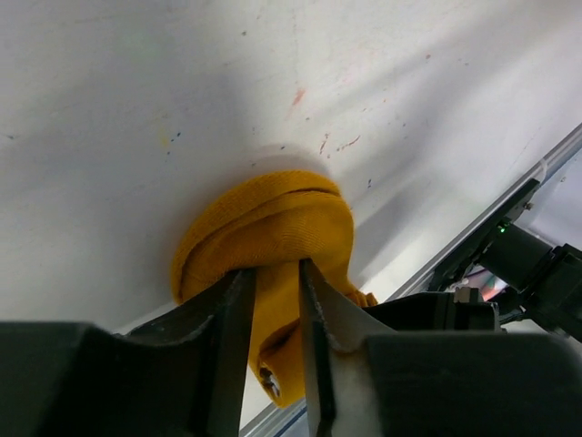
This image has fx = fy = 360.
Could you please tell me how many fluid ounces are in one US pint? There are 16 US fluid ounces in one US pint.
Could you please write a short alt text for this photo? A black gripper reaches over a crumpled mustard-orange fabric item on a marked white table.
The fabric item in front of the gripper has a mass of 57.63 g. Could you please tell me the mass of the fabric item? The fabric item has a mass of 57.63 g.
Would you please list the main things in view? Orange fabric item, white tabletop, black gripper fingers, dark equipment beyond the table edge
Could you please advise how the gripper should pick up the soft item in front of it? Pinch a fold gently, then lift.
Can you tell how far the sock at (274, 228) is from the camera? Answer in a sentence. I'd say 13.5 cm.
